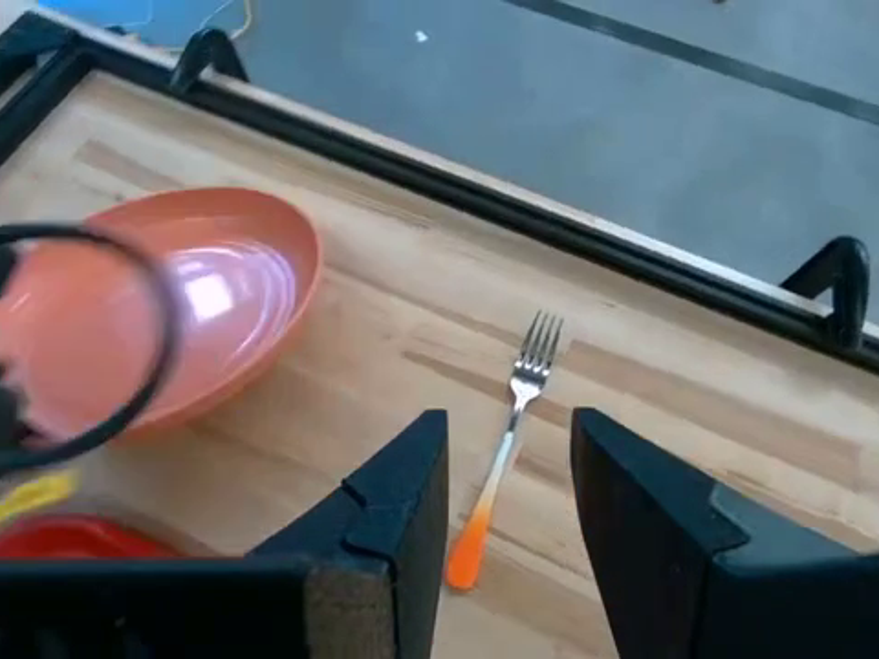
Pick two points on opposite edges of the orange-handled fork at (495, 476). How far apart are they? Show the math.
True size ≈ 21.6 cm
Edge pixels: (457, 589), (550, 314)
Size in pixels = √((550 - 457)² + (589 - 314)²) = 290 px
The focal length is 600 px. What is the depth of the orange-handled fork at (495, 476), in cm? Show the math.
Depth = focal length · true size / size in pixels = 600 · 21.6 / 290 = 44.7 cm
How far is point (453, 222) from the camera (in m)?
0.511
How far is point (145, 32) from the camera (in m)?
1.840
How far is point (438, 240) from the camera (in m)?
0.504
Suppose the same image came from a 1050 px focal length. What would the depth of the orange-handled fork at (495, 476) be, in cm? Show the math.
Depth = focal length · true size / size in pixels = 1050 · 21.6 / 290 = 78.2 cm
